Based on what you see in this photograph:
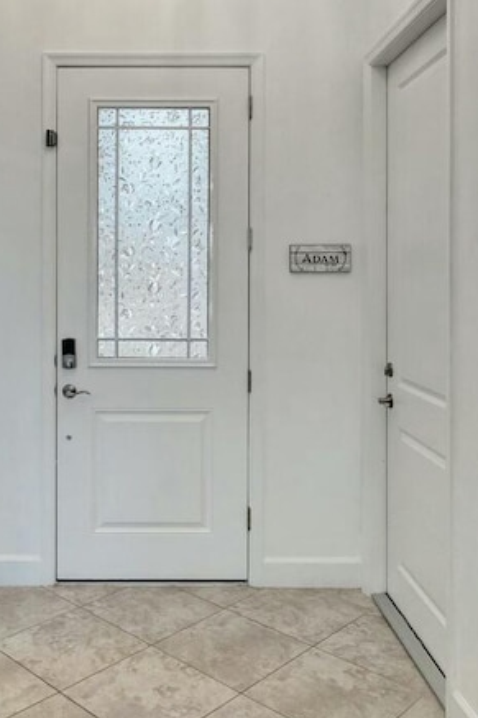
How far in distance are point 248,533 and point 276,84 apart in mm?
1925

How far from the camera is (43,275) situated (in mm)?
2930

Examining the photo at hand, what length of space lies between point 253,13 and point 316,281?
3.85ft

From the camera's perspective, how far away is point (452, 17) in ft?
6.93

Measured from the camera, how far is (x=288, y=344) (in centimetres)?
310

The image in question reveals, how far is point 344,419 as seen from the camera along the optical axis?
10.4 ft

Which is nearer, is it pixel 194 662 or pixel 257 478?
pixel 194 662

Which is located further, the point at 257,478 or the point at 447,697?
the point at 257,478

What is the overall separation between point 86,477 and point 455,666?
1.55 meters

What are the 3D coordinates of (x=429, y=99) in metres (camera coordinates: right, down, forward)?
(0.65, -0.91, 2.47)

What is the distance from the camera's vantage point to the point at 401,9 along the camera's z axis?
8.31 feet

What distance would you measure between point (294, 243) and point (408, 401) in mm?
791

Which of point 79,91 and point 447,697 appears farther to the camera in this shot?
point 79,91

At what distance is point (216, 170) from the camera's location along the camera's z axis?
9.78ft

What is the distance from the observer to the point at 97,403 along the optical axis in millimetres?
3070

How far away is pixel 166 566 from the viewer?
10.5ft

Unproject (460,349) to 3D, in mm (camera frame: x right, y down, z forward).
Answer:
(641, -46, 2218)

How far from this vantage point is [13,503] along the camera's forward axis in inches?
121

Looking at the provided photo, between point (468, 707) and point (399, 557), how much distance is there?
30.4 inches

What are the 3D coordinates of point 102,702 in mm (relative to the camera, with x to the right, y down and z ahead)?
(-443, 1059, 2364)

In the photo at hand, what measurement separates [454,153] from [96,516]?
2.06 meters
